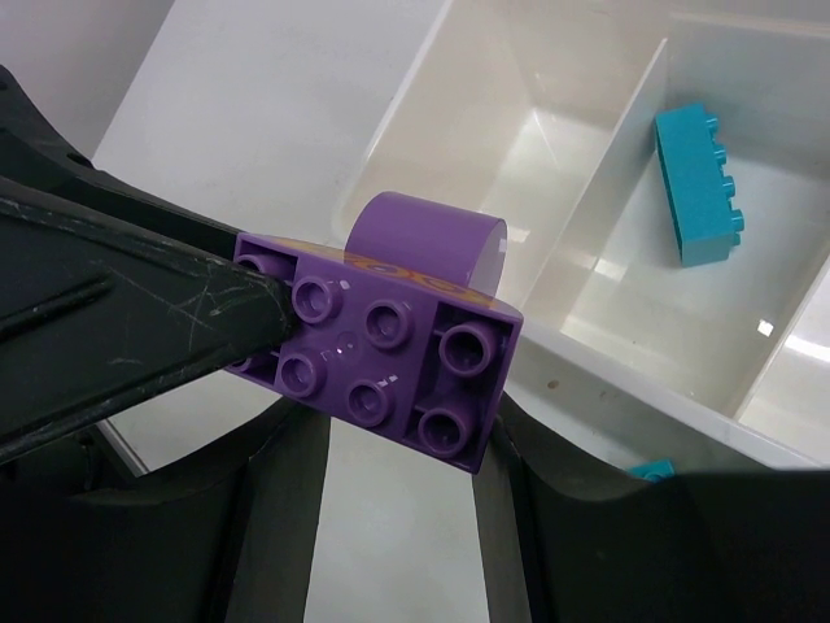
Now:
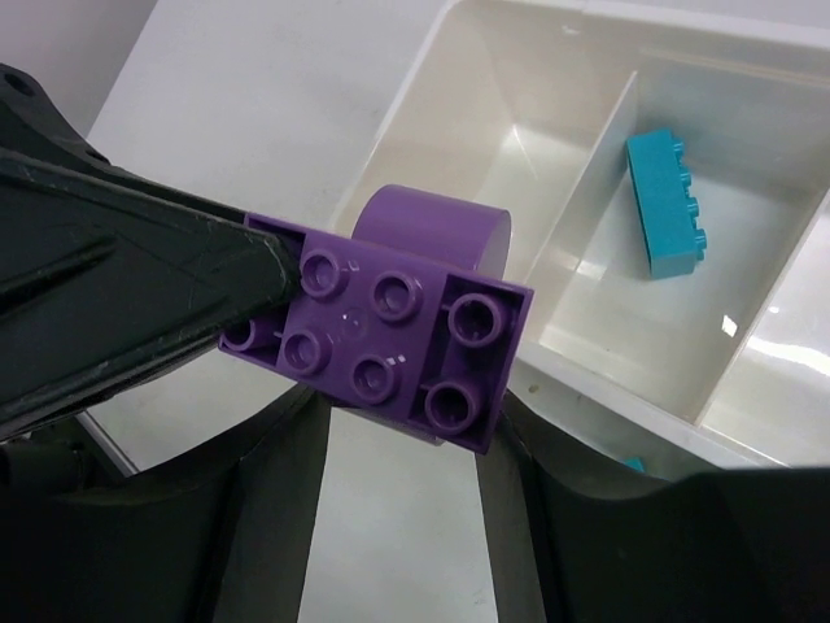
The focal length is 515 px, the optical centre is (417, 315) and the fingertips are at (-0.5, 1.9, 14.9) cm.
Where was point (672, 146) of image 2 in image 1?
[705, 121]
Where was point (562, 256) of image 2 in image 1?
[582, 244]
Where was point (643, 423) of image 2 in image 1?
[679, 416]
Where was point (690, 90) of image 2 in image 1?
[727, 56]
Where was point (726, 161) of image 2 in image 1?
[766, 138]
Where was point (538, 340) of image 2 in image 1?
[560, 330]
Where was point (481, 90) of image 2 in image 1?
[497, 69]
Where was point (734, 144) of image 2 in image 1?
[776, 117]
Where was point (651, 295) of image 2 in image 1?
[681, 283]
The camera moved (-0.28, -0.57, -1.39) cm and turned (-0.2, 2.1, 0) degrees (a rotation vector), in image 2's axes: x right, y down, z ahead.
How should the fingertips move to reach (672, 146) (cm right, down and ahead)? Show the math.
Same point in image 1: (705, 121)
Lens distortion: small
With the camera's turn undone = (705, 121) rotated by (0.2, -2.1, 0) degrees = (681, 123)
Shift in y = 123 - 146 = -23 px
Pixels from centre = 123 - 315 = -192 px
Depth = (focal length * move down - pixels from centre * move ahead) / shift = (515 * (-0.57) - (-192) * (-1.39)) / (-23) = (-293.55 - 266.88) / (-23) = -560.43 / (-23) = 24.4 cm
Right of the camera ~ 12.2 cm
Down from the camera ~ -8.1 cm
From the fingertips = (right, down, depth) - fingertips = (12.2, -8.1, 24.4) - (-0.5, 1.9, 14.9) = (12.7, -10.0, 9.5) cm
Between the fingers? no
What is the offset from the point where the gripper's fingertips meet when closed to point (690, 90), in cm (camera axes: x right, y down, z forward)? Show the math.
Same point in image 1: (727, 56)
Lens distortion: small
With the camera's turn undone = (727, 56) rotated by (0.2, -2.1, 0) degrees = (702, 59)
Shift in y = 59 - 90 = -31 px
Pixels from centre = 59 - 315 = -256 px
Depth = (focal length * move down - pixels from centre * move ahead) / shift = (515 * (-0.57) - (-256) * (-1.39)) / (-31) = (-293.55 - 355.84) / (-31) = -649.39 / (-31) = 20.9 cm
Right of the camera ~ 11.2 cm
Down from the camera ~ -9.3 cm
From the fingertips = (right, down, depth) - fingertips = (11.2, -9.3, 20.9) - (-0.5, 1.9, 14.9) = (11.7, -11.2, 6.0) cm
Between the fingers? no
